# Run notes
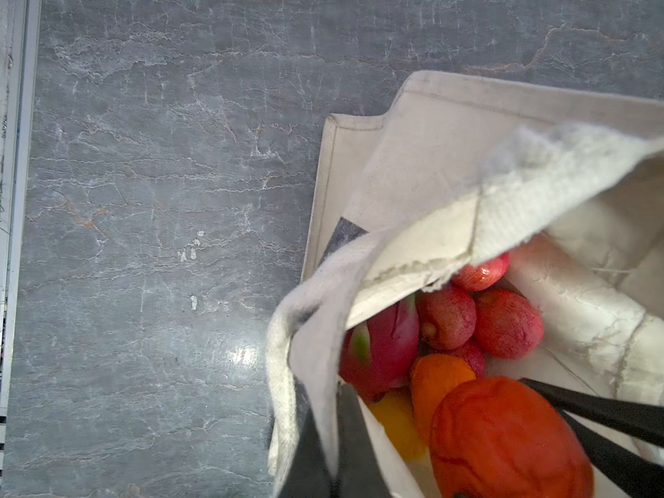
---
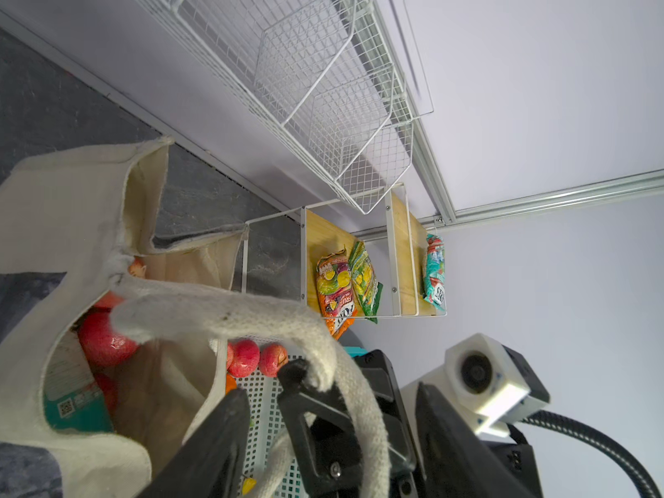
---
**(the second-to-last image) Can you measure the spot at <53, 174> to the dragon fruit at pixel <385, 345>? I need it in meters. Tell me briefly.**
It's about 0.345 m.

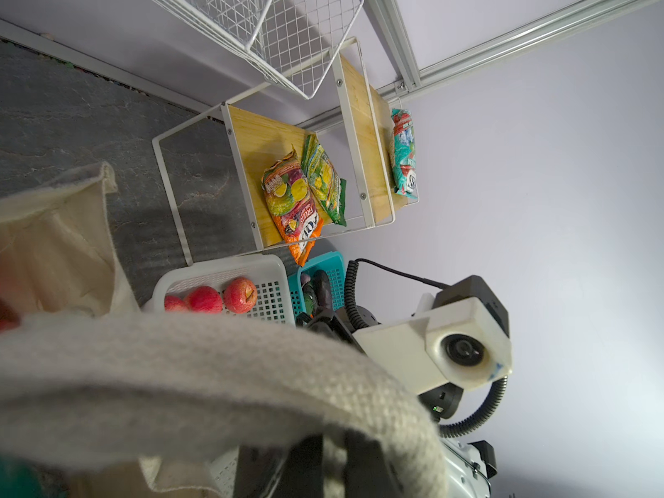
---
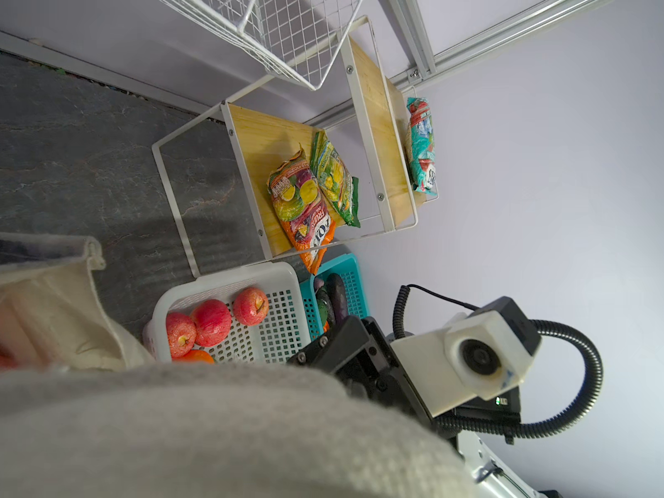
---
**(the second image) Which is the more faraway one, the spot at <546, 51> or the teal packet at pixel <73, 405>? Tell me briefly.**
The spot at <546, 51> sits farther back.

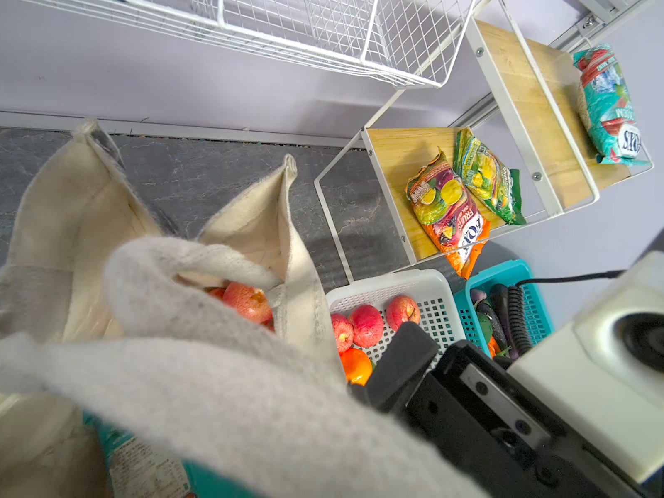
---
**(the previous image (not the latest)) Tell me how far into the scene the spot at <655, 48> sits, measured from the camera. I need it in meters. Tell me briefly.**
Maybe 0.490 m.

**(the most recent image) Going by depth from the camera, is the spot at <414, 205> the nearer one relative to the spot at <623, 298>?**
No

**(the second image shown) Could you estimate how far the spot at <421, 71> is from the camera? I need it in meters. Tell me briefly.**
Roughly 0.423 m from the viewpoint.

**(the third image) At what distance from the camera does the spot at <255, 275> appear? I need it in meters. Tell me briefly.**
Looks like 0.540 m.

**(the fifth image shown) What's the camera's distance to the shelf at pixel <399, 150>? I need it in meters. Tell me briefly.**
Looks like 0.437 m.

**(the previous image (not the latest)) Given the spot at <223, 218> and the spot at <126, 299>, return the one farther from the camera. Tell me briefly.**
It's the spot at <223, 218>.

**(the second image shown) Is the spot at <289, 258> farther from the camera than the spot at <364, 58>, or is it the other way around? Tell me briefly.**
The more distant is the spot at <289, 258>.

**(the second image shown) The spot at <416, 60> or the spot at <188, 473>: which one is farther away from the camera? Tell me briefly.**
The spot at <416, 60>.

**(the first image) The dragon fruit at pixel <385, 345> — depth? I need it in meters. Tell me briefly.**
I'd estimate 0.228 m.

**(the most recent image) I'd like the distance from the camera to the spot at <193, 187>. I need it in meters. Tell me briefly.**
Around 0.429 m.

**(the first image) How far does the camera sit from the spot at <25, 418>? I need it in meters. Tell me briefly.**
Depth: 0.288 m.

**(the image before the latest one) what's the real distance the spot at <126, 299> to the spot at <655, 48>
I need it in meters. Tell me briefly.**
About 0.926 m apart.

